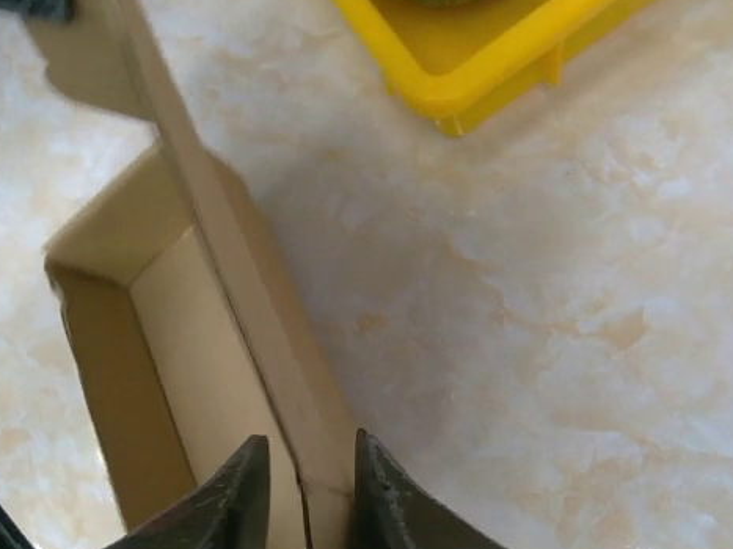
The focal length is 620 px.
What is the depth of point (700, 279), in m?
0.256
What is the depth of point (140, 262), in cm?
32.4
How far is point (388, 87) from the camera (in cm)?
30.7
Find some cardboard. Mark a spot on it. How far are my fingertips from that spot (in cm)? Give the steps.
Where the fingertips would meet: at (312, 448), depth: about 14.9 cm
Cardboard: at (196, 352), depth: about 31.2 cm
Forward = object depth - fingertip depth = 31.2 - 14.9 = 16.3 cm
Right of the fingertips: about -6.3 cm
Down from the fingertips: about -2.6 cm
Straight-line distance = sqrt(forward^2 + right^2 + down^2) = sqrt(16.3^2 + (-6.3)^2 + (-2.6)^2) = 17.7 cm
